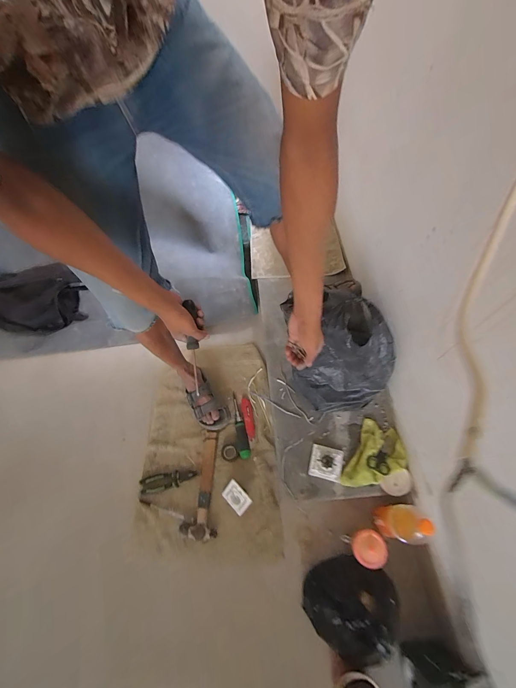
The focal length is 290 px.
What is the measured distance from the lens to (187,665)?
69.9 centimetres

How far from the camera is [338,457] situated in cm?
83.8

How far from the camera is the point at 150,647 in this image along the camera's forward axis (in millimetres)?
730

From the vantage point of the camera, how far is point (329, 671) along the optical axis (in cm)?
68.4

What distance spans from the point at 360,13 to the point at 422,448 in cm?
80.0

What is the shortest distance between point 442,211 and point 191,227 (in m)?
0.918

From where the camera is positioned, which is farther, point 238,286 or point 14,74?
point 238,286

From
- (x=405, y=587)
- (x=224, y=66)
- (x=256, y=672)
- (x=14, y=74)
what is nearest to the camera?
(x=14, y=74)

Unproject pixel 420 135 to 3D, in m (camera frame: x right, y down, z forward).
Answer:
(0.342, -0.439, 0.609)

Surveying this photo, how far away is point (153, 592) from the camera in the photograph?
78.6 centimetres

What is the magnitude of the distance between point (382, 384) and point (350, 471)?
26.0 centimetres

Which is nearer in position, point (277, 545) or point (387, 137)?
point (387, 137)

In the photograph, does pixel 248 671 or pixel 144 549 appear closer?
pixel 248 671

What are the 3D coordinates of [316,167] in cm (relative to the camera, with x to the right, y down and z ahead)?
(7.1, -21.3, 35.1)

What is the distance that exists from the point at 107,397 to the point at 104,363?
0.468 feet

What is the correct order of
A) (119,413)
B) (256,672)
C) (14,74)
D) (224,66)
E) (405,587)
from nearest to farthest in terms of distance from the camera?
(14,74) < (224,66) < (256,672) < (405,587) < (119,413)

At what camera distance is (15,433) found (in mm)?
1187

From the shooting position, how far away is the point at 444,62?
1.739ft

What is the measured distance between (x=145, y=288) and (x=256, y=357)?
63.9 centimetres

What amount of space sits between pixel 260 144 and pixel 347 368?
0.568 metres

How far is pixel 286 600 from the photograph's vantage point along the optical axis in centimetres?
77.2

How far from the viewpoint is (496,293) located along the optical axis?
0.477 meters

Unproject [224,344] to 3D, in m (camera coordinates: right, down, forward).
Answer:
(-0.134, 0.001, 1.153)
